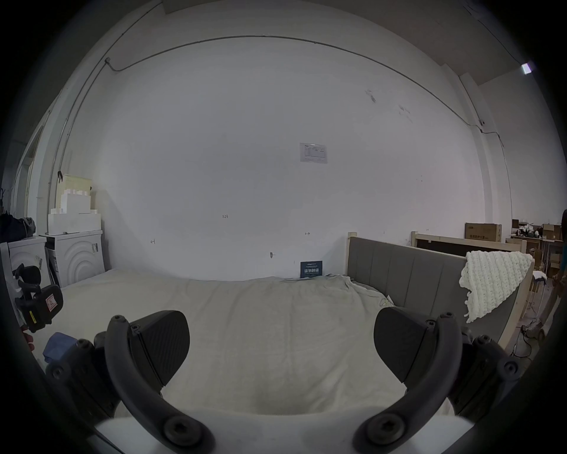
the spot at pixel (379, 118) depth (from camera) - 4.3 feet
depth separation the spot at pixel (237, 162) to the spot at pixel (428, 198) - 0.8 feet
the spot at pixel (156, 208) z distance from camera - 3.6 feet
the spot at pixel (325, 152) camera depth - 4.1 feet
